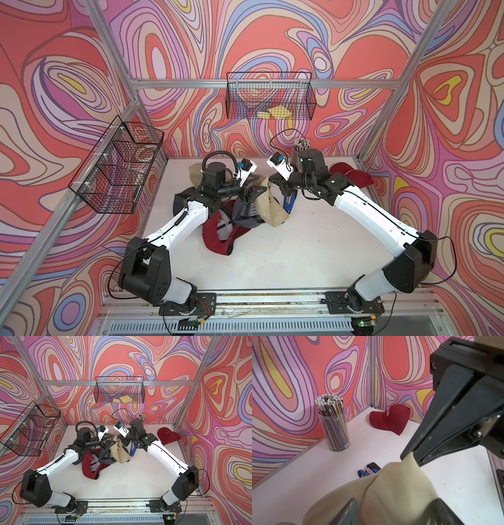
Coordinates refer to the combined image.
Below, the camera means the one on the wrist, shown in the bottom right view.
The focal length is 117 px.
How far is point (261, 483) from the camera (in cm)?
36.3
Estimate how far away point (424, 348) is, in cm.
55.3
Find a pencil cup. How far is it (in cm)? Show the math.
Position in the image: (333, 426)
Opposite edges: (327, 394), (337, 451)
Apparent size = sqrt((337 - 327)^2 + (451 - 394)^2) = 58 px
Physical size: about 20.0 cm
Distance from the camera = focal length * physical size / apparent size = 117 * 20.0 / 58 = 40.3 cm
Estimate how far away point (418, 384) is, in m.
0.646
